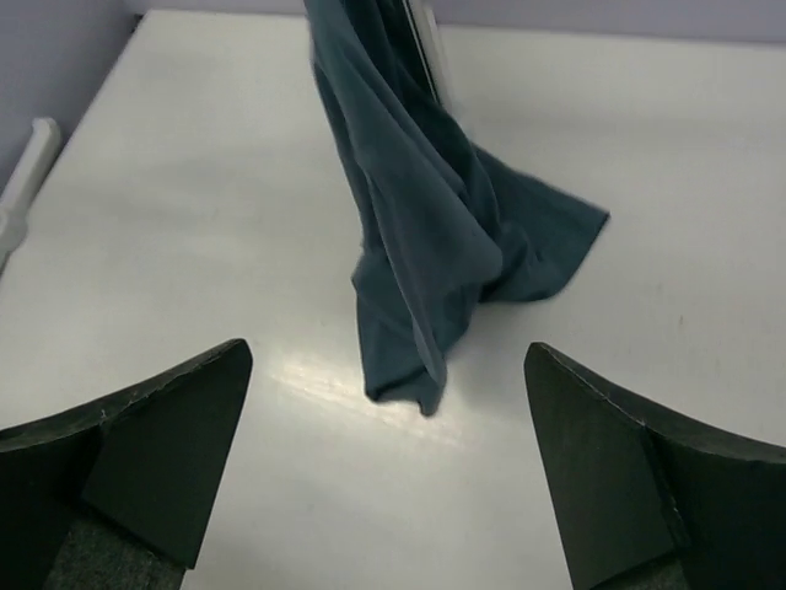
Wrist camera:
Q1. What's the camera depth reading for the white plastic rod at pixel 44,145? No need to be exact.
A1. 709 mm

